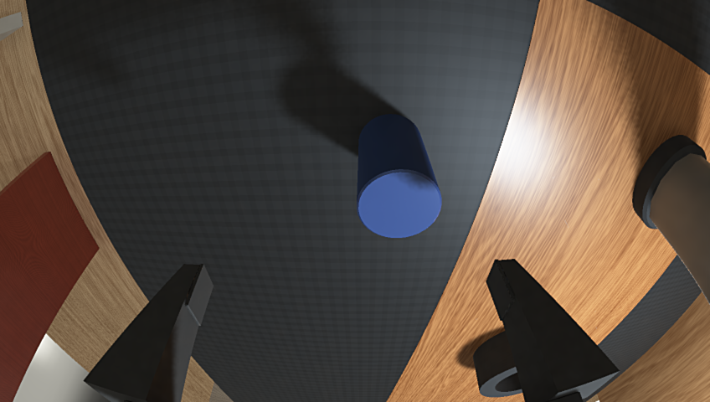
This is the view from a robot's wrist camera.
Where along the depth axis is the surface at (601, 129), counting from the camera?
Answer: around 17.8 cm
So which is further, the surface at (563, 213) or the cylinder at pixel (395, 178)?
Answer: the surface at (563, 213)
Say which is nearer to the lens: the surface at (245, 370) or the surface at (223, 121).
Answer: the surface at (223, 121)
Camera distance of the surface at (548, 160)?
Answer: around 19.6 cm
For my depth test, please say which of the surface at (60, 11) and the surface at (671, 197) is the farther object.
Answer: the surface at (671, 197)
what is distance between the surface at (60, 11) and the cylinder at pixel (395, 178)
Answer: around 25.3 cm
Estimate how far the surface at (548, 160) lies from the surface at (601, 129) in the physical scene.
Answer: around 4.8 cm
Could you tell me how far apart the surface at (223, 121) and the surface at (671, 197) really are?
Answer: around 32.8 cm
